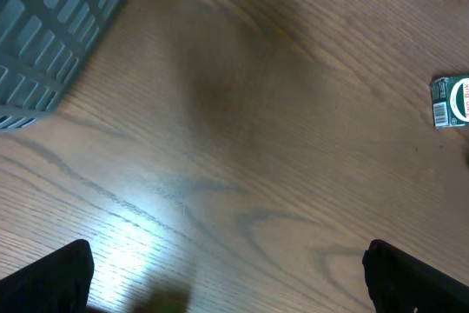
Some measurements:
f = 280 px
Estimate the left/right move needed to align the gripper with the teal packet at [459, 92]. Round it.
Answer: 30 cm right, approximately.
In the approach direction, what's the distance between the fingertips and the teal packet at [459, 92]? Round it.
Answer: 29 cm forward.
